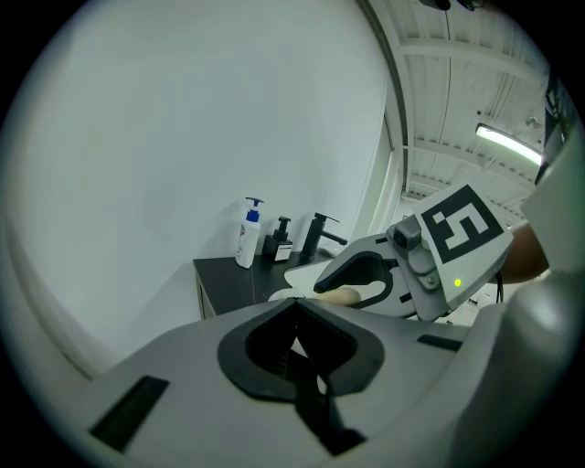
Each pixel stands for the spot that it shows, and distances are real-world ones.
<question>Measure the straight-line distance from the spot at (281,230) to the spot at (207,183).</question>
<answer>9.6 inches</answer>
<question>Compare the depth of the spot at (281,230) and the spot at (377,154). Which is farther?</question>
<answer>the spot at (377,154)</answer>
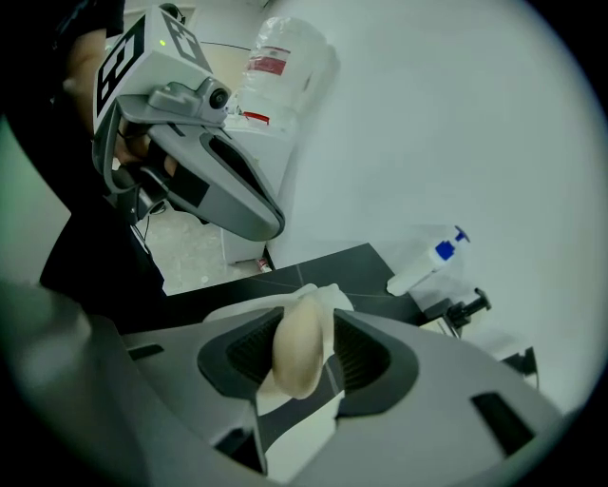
<question>Measure the straight-line distance from the spot at (283,256) to the spot at (189,228).</question>
<answer>37.9 inches</answer>
<question>Compare the depth of the spot at (189,228) and the spot at (380,303). Which is farther?</question>
<answer>the spot at (189,228)</answer>
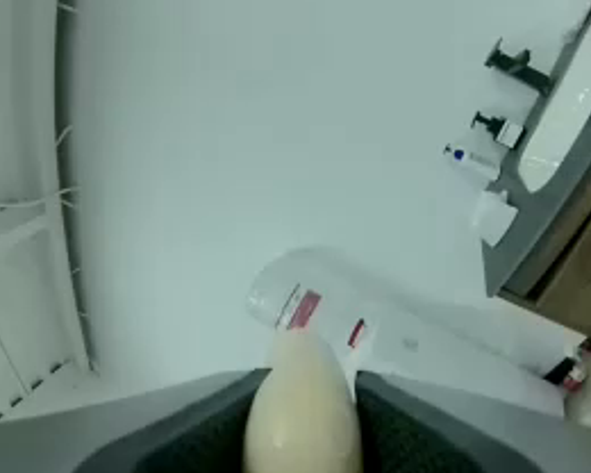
<question>Measure the straight-line distance from the spot at (262,314) to the spot at (71,353).</question>
<answer>113.3 inches</answer>
<question>Compare the depth of the spot at (253,344) and the spot at (426,7). Which is farther?</question>
<answer>the spot at (253,344)</answer>
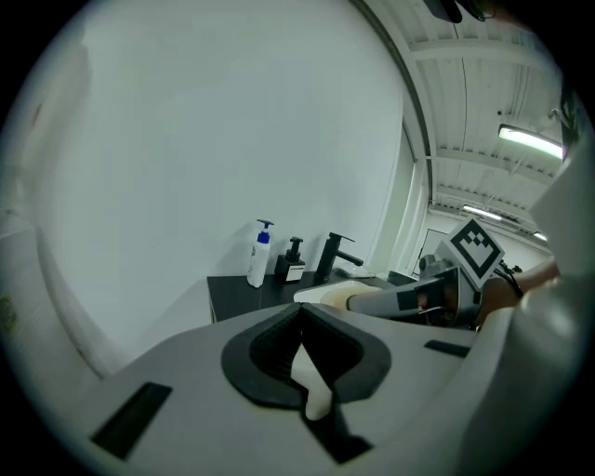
<question>Measure the straight-line distance from the spot at (365,306) to the spot at (373,135).</question>
<answer>34.3 inches</answer>
<question>Compare the depth of the spot at (365,306) and the spot at (276,140). Which is farther?</question>
<answer>the spot at (276,140)</answer>
